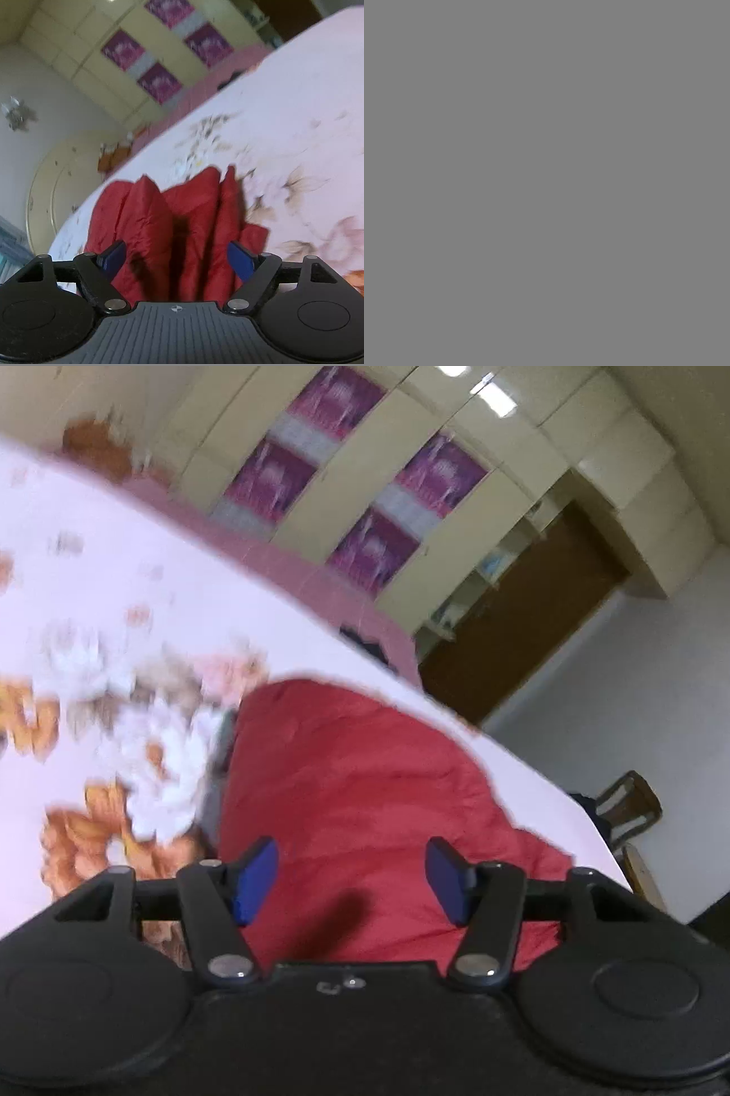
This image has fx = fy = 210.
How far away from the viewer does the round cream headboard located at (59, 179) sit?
1.581m
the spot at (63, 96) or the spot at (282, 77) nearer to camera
The spot at (282, 77)
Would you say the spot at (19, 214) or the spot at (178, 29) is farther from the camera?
The spot at (178, 29)
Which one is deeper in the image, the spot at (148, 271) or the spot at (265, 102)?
The spot at (265, 102)
